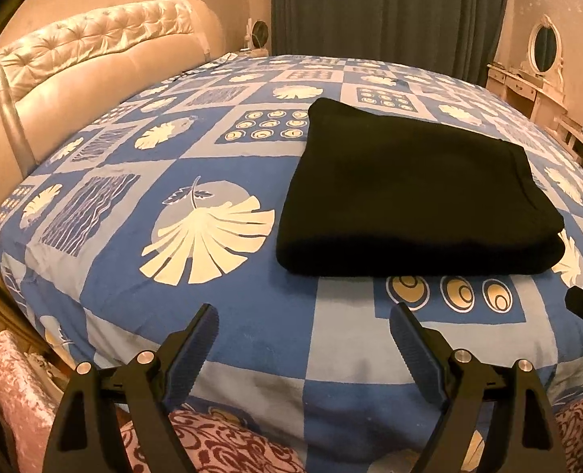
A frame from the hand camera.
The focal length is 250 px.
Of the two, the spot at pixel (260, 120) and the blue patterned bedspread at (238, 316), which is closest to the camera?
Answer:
the blue patterned bedspread at (238, 316)
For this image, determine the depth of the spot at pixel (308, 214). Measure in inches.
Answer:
around 6.5 inches
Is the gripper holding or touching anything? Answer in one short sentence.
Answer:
No, the gripper is open and doesn't appear to be holding or touching anything.
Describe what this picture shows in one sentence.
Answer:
A folded black cloth lies on a bed with a blue and white patterned cover, with black gripper fingers in the foreground and a dark curtain in the background.
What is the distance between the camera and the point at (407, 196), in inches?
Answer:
around 6.7 inches
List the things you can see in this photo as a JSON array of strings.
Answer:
["bed", "patterned bedspread", "folded black cloth", "cream padded headboard", "dark curtain", "oval mirror", "wooden furniture", "patterned rug", "black gripper fingers"]
